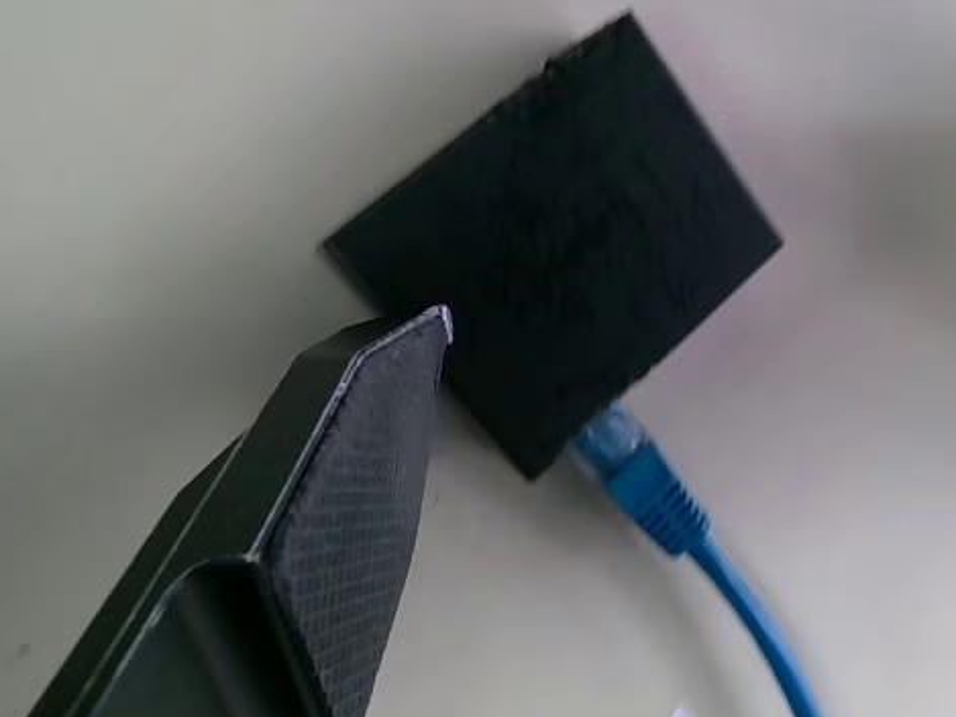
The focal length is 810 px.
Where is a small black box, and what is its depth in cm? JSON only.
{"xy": [553, 237], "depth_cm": 10.7}
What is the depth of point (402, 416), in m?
0.083
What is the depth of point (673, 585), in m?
0.130
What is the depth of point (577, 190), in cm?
10.8
